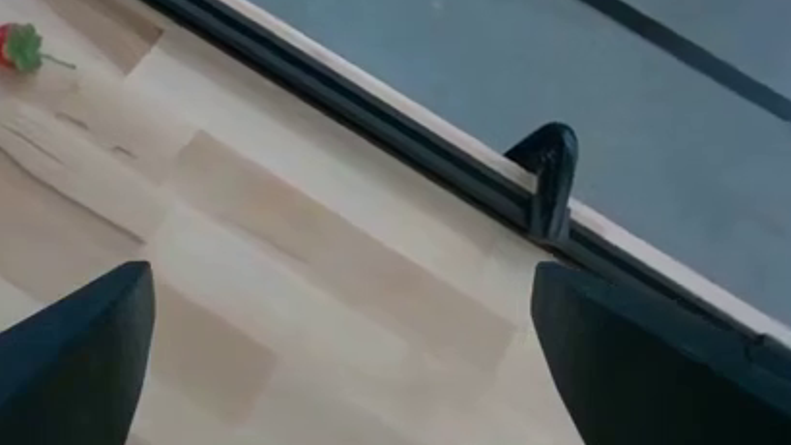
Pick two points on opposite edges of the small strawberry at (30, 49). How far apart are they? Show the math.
True size ≈ 2.8 cm
Edges: (30, 24), (30, 72)
Size in pixels = 72 - 24 = 48 px
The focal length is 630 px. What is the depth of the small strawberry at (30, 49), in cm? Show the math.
Depth = focal length * true size / size in pixels = 630 * 2.8 / 48 = 36.8 cm
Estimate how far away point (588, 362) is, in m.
0.091
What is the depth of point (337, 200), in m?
0.381
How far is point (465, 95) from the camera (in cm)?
143.4
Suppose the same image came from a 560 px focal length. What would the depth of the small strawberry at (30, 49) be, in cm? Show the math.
Depth = focal length * true size / size in pixels = 560 * 2.8 / 48 = 32.7 cm
